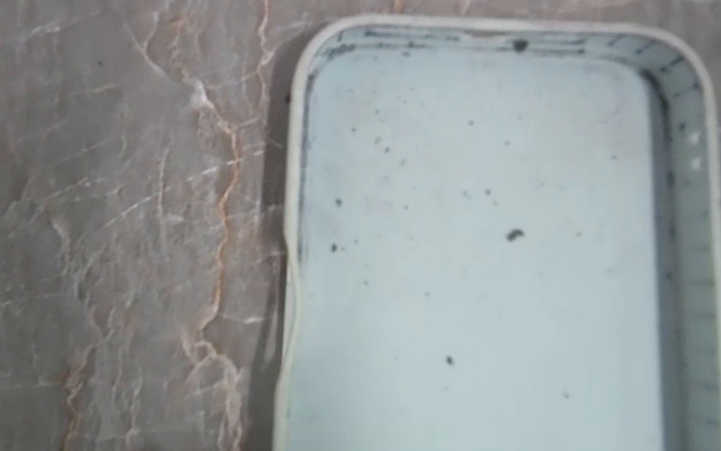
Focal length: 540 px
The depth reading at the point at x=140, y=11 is 105 mm.
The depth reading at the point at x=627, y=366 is 114 mm.
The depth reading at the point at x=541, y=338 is 111 mm.
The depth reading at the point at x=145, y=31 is 105 mm.
